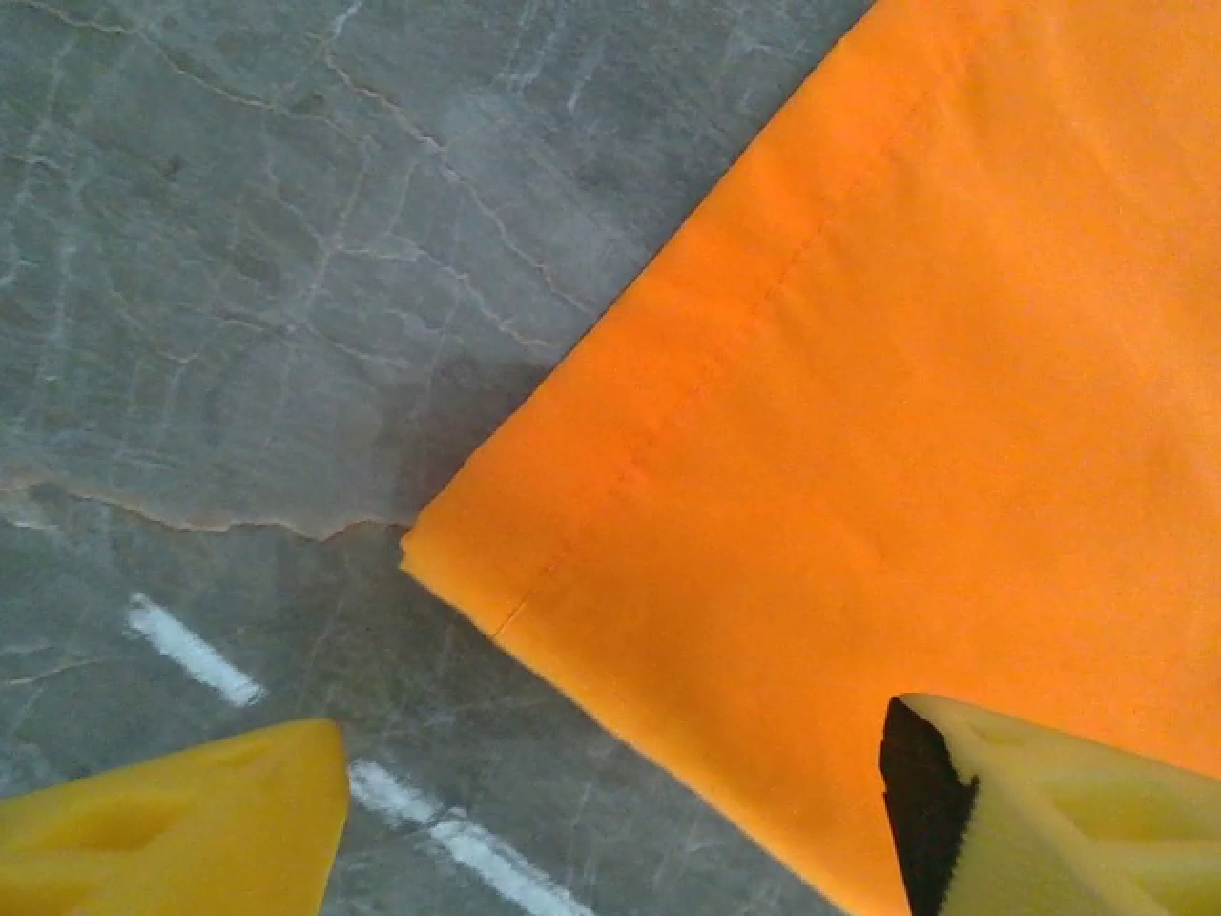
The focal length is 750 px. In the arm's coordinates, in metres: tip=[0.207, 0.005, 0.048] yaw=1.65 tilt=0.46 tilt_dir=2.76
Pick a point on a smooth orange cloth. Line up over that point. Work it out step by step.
Smooth orange cloth: at (884, 443)
Going straight down, the gripper lands at: (569, 659)
Gap right in the image ≈ 0.059 m
Gap up in the image ≈ 0.034 m
Image right, in the arm's axes = (cos(yaw), sin(yaw)) = (cos(1.65), sin(1.65)) = (-0.079, 0.997)
Image up, in the arm's axes = (-sin(yaw), cos(yaw)) = (-0.997, -0.079)
Move = gap right × image right + gap up × image up = 0.059 × (-0.079, 0.997) + 0.034 × (-0.997, -0.079) = (-0.039, 0.056) m
Goal = tip + move = (0.207, 0.005) + (-0.039, 0.056) = (0.168, 0.061) m
Distance to move = √((-0.039)² + 0.056²) = 0.068 m
Already lined up (within 0.02 m)? 0.068 ≥ 0.02, so no
